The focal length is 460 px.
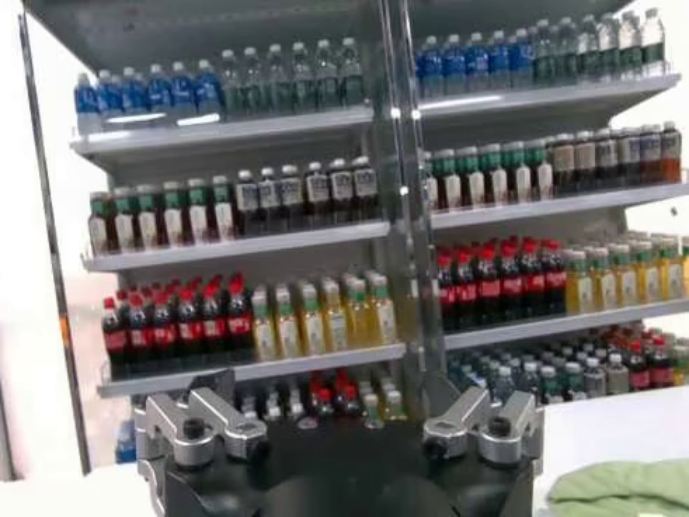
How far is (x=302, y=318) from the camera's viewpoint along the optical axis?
135.3 cm

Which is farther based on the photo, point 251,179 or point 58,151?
point 58,151

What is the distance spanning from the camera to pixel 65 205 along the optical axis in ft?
5.30

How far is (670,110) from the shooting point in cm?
197.2

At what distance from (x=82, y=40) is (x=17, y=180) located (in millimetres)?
655

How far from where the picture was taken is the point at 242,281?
58.78 inches

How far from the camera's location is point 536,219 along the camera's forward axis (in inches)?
69.45

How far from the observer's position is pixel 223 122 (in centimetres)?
131.9

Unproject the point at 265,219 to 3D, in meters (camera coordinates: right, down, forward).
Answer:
(-0.235, -0.113, 1.358)

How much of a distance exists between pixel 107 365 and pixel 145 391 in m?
0.14

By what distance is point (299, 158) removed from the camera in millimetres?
1575

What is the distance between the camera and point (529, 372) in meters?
1.43

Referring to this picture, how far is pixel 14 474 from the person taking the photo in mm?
1692

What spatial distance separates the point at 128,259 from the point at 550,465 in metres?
1.13

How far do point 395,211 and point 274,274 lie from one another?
50.9 centimetres

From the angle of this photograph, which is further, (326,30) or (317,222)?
(326,30)

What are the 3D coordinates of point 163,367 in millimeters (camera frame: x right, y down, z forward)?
(-520, 312, 1280)

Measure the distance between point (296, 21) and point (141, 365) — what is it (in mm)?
1168

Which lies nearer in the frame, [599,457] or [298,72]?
[599,457]

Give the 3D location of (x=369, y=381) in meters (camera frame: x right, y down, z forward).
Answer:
(0.080, 0.404, 1.533)

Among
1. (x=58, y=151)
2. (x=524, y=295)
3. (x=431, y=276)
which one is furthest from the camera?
(x=58, y=151)

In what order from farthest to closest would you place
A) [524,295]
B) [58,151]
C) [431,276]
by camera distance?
[58,151]
[524,295]
[431,276]

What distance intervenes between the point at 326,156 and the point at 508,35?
2.270ft
